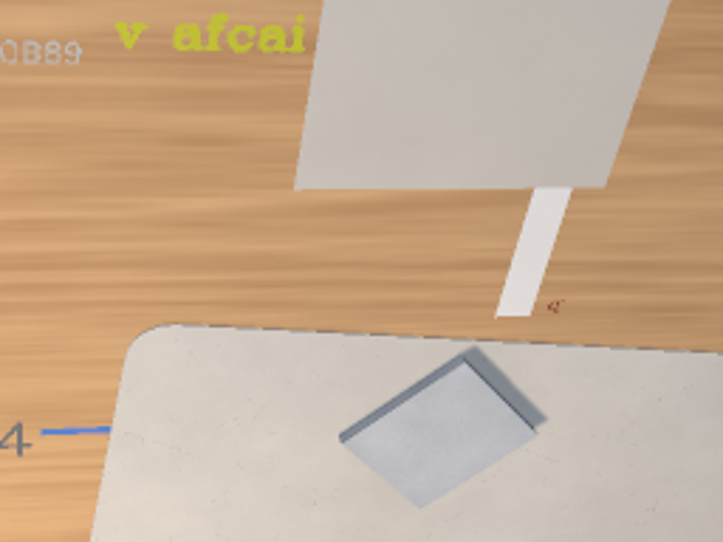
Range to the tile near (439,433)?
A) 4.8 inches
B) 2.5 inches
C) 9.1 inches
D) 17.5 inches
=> D
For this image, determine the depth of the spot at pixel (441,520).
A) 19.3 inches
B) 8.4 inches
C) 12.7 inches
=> A
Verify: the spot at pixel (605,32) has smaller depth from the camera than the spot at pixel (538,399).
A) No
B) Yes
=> B
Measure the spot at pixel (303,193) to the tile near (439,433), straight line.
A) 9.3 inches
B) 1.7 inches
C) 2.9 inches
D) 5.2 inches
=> D
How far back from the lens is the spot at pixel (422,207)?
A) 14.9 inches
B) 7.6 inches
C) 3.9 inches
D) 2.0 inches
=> A
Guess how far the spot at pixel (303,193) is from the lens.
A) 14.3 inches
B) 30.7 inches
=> A
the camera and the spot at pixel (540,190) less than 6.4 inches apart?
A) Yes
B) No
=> B
